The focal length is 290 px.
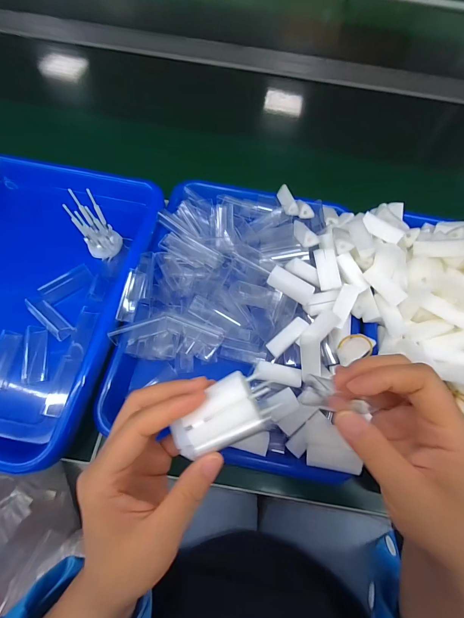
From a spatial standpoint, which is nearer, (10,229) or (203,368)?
(203,368)

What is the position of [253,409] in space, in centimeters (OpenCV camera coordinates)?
(1.4, 6.4, 18.3)

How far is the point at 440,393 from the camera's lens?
0.161 m

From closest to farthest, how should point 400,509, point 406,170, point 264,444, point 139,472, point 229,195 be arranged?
1. point 400,509
2. point 139,472
3. point 264,444
4. point 229,195
5. point 406,170

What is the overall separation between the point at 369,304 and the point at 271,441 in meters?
0.171

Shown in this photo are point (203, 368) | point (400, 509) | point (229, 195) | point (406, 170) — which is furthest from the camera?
point (406, 170)

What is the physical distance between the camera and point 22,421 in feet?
0.863

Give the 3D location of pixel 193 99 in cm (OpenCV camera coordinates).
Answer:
(-7.9, -43.0, 59.2)

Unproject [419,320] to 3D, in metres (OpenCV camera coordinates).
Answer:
(0.199, 0.012, 0.306)

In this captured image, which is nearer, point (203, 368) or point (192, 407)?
point (192, 407)

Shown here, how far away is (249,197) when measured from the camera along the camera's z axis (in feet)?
1.261

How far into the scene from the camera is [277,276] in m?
0.283

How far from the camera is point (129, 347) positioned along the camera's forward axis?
0.296 meters

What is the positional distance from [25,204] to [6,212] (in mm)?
30

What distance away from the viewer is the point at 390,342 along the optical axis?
282 millimetres

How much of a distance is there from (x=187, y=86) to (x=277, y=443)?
2.176 ft

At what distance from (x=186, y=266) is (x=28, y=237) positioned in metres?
0.271

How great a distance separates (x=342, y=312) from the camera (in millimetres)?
283

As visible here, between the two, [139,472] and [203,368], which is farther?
[203,368]

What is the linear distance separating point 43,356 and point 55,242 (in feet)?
0.780

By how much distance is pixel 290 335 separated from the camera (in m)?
0.287

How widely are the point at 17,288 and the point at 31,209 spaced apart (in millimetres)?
116

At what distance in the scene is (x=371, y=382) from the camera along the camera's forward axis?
0.174 meters
